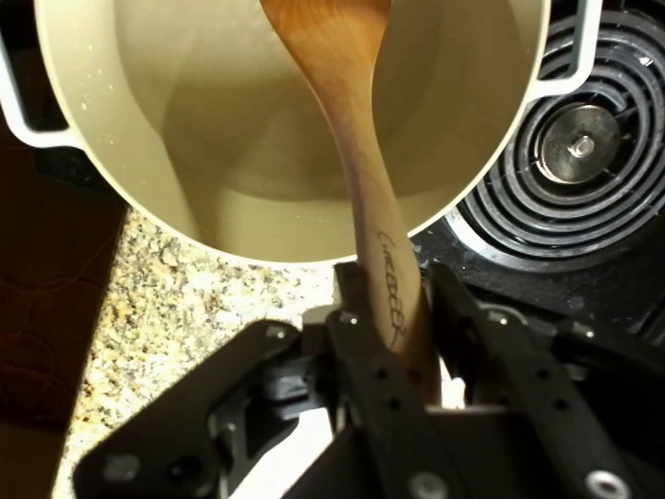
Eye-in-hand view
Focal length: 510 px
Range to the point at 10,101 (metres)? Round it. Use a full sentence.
Seen from the camera, the point at 10,101 lies at a depth of 0.25 m.
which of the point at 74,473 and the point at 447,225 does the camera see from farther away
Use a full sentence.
Measured from the camera, the farther of the point at 74,473 and the point at 447,225 is the point at 447,225.
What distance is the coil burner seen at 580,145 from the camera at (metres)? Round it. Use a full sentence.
The distance from the camera to the coil burner seen at 580,145 is 0.39 m.
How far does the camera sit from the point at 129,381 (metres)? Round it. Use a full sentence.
Seen from the camera, the point at 129,381 lies at a depth of 0.53 m.
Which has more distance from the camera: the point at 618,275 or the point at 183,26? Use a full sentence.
Between the point at 183,26 and the point at 618,275, the object deeper in the scene is the point at 618,275.
